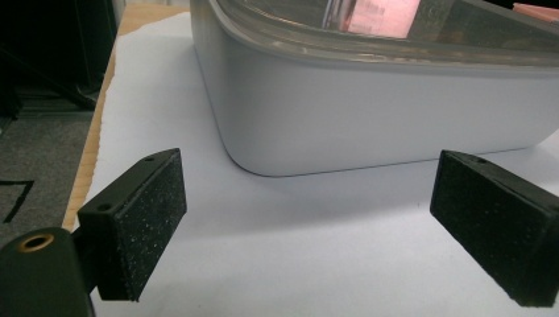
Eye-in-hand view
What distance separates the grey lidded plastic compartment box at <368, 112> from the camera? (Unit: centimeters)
14.9 centimetres
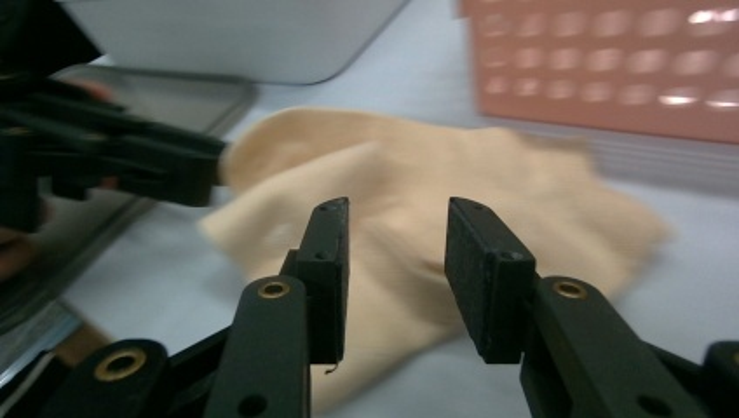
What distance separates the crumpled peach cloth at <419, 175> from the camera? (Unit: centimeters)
18.1 centimetres
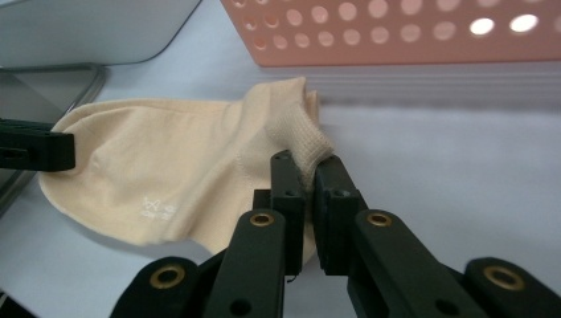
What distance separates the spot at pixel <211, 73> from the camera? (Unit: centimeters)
22.6 centimetres
